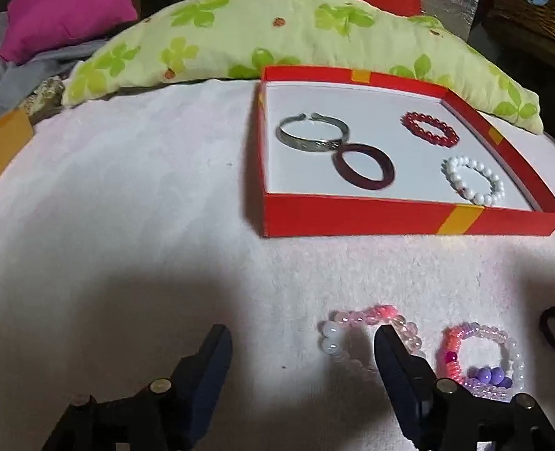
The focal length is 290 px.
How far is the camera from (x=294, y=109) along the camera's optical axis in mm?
279

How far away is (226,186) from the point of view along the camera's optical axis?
20.1cm

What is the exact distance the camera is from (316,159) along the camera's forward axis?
0.713 feet

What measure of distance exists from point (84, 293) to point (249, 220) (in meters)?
0.113

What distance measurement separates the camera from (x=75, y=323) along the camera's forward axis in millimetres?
125

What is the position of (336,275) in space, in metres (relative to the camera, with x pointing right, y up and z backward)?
(0.032, -0.027, -0.151)

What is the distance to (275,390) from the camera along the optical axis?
11.0cm

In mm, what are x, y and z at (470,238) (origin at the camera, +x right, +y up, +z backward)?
(135, -6, -169)

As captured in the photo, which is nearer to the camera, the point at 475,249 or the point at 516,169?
the point at 475,249

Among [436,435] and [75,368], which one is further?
[75,368]

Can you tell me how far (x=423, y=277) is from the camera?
14.8cm

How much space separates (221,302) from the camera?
13.9 cm

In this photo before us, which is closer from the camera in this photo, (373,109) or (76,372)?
(76,372)

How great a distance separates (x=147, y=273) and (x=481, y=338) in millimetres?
192

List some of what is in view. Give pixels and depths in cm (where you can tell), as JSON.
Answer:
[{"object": "red box", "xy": [394, 221], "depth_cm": 15.9}, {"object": "silver bangle", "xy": [310, 133]}, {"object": "pink-and-white bead bracelet", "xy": [375, 313]}, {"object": "white bead bracelet", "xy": [474, 182]}, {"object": "green floral pillow", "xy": [301, 35], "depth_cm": 34.3}, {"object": "pale towel", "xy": [114, 217], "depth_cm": 17.9}]

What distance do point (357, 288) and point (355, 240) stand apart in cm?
3.3

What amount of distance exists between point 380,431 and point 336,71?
37.7 centimetres

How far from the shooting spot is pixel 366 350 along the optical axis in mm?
122
